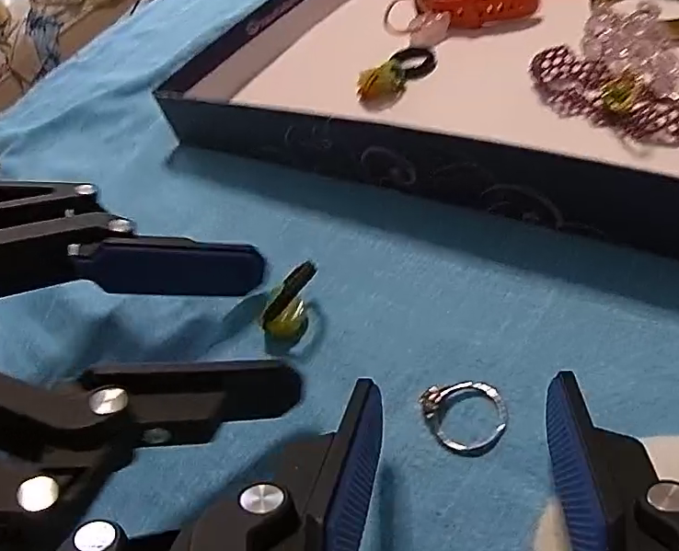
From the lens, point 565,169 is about 140mm away.
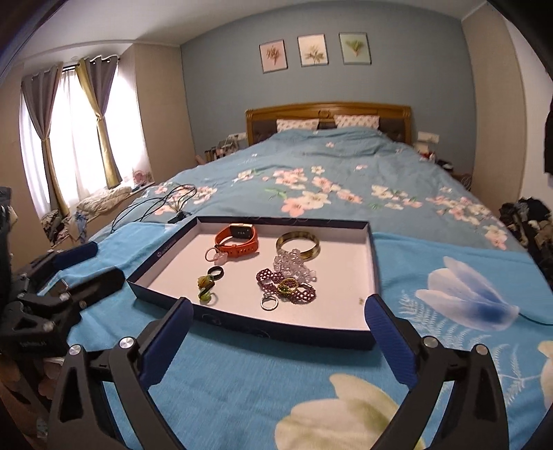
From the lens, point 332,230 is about 307mm away.
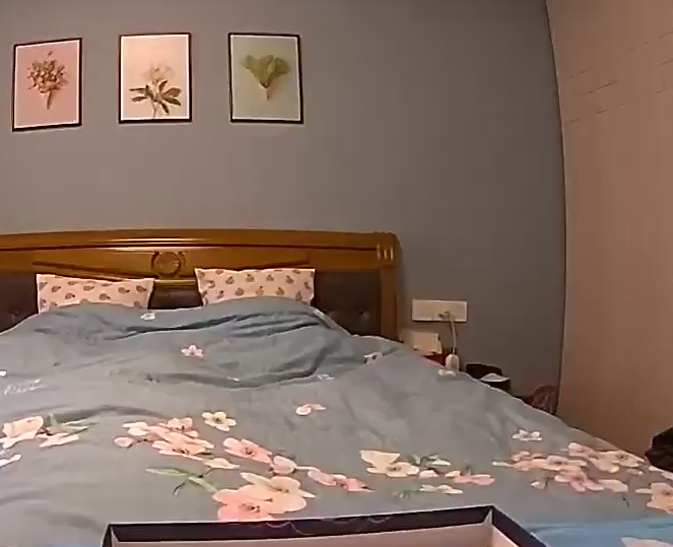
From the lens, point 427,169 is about 2655mm away.
